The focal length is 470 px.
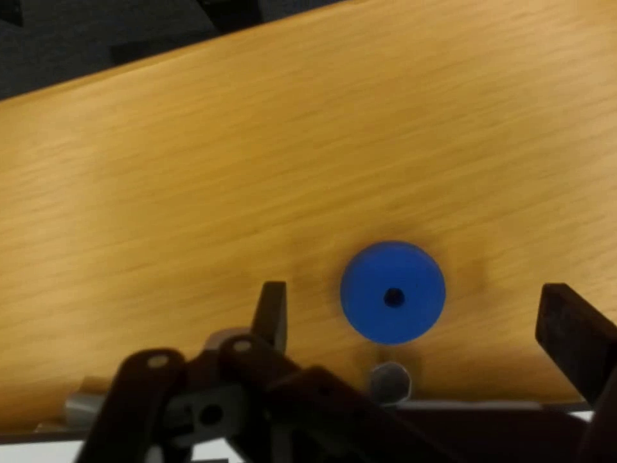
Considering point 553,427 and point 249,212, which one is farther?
point 249,212

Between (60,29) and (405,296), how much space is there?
1074 millimetres

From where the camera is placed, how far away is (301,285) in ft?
0.58

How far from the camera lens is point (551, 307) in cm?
14.7

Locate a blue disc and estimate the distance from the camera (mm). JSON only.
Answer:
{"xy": [371, 276], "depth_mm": 169}

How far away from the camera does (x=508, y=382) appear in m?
0.19

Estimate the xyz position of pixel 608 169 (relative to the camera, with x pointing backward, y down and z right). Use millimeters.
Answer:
(-171, -23, 111)

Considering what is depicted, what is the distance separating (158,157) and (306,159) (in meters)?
0.05

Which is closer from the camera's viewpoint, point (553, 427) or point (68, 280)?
point (553, 427)

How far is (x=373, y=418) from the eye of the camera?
3.27 inches

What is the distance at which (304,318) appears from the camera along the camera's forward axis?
18.1 cm

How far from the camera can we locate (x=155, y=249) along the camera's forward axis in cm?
17.5

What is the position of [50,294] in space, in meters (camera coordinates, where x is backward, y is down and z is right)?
(-0.177, 0.023, -0.095)

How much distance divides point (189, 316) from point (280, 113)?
8.3 centimetres

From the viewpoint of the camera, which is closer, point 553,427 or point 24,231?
point 553,427

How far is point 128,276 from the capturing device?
176 mm

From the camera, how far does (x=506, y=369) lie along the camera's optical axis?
18.7 cm

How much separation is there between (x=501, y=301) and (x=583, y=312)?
50 mm
